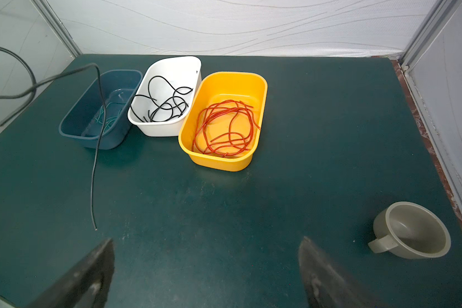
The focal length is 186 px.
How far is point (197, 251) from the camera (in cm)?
32.5
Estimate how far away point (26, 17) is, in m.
0.664
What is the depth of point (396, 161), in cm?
35.2
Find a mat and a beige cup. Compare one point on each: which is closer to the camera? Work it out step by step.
Mat: at (99, 185), depth ≈ 43.4 cm
Beige cup: at (415, 233), depth ≈ 27.0 cm
Comparison: 27.0 < 43.4
Closer to the camera: beige cup
